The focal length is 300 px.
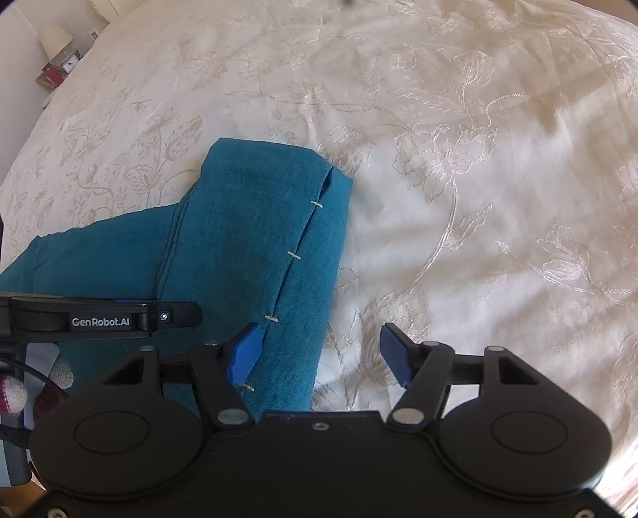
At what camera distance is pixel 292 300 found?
17.7 centimetres

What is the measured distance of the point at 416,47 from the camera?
27.1 cm

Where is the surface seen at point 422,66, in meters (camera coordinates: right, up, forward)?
(0.109, 0.215, 0.257)

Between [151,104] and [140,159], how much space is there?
0.129 metres

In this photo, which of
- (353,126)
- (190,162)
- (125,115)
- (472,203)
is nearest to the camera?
(472,203)

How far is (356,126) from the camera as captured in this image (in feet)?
0.812

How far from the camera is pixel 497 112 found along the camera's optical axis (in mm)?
212

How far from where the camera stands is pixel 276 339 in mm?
169

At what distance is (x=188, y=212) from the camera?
0.231m

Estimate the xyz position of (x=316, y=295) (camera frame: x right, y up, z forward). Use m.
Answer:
(-0.004, -0.018, 0.182)

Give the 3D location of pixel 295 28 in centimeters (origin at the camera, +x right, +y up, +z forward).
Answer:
(-4.1, 36.8, 35.4)

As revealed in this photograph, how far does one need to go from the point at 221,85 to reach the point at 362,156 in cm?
23.5

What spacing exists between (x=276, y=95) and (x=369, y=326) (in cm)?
26.3

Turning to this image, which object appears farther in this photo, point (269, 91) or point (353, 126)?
point (269, 91)

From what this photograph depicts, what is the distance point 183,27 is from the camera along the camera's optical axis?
1.646 ft

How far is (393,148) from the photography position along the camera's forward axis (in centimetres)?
22.9

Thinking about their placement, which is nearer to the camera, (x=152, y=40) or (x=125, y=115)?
(x=125, y=115)

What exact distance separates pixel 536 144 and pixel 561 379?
0.189m

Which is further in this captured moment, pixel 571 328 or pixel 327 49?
pixel 327 49

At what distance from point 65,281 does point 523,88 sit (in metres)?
0.528

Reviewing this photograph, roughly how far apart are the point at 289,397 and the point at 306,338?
1.46 inches

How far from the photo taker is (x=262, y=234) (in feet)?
0.644

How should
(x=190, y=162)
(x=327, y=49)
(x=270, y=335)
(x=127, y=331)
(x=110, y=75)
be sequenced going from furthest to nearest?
(x=110, y=75) → (x=327, y=49) → (x=190, y=162) → (x=270, y=335) → (x=127, y=331)
